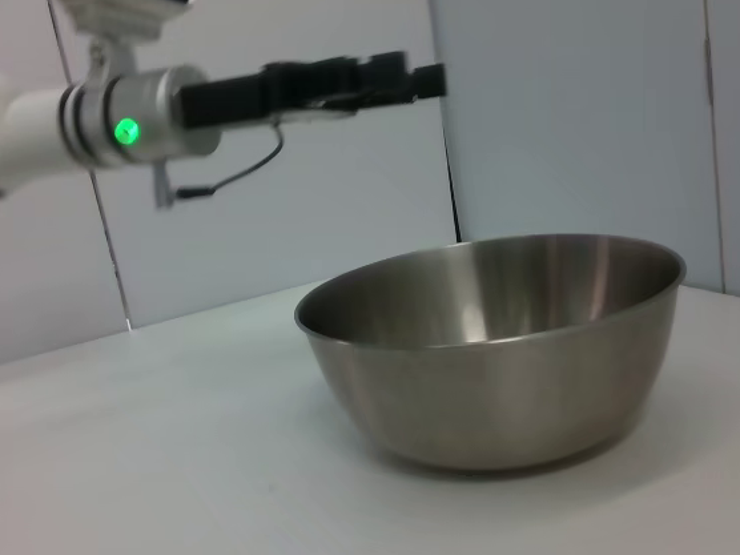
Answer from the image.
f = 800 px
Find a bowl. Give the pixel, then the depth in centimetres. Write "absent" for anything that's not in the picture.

(x=498, y=346), 38.9 centimeters

